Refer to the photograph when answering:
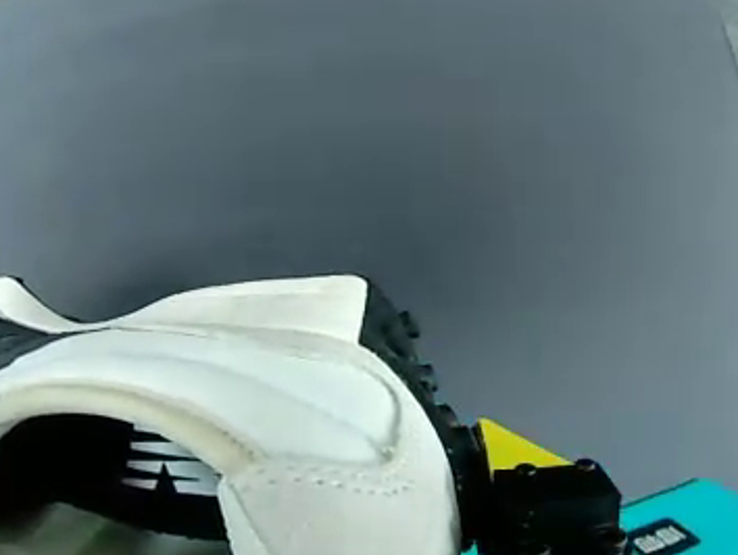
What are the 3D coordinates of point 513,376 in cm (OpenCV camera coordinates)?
(11.5, 8.2, 33.6)

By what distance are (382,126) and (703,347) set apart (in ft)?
1.209

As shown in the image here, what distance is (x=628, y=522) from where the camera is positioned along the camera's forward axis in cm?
30.2

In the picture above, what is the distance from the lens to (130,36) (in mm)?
349

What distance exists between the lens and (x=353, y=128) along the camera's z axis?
13.51 inches

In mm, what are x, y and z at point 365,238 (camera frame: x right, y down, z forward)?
(-3, -30, 341)

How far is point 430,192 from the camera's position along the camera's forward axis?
1.119 ft

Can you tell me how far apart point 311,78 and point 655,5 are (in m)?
0.388

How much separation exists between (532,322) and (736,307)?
241 mm

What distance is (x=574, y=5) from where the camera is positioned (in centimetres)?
34.5

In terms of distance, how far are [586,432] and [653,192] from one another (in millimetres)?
229

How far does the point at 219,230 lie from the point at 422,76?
211 mm

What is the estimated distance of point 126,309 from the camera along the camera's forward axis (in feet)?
1.122

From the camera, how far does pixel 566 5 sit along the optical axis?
34.4cm

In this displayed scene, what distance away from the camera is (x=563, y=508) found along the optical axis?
0.070 m

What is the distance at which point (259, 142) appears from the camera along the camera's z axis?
13.52 inches

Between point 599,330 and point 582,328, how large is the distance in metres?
0.017

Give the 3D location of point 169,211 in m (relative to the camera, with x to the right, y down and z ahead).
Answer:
(-0.170, -0.052, 0.343)
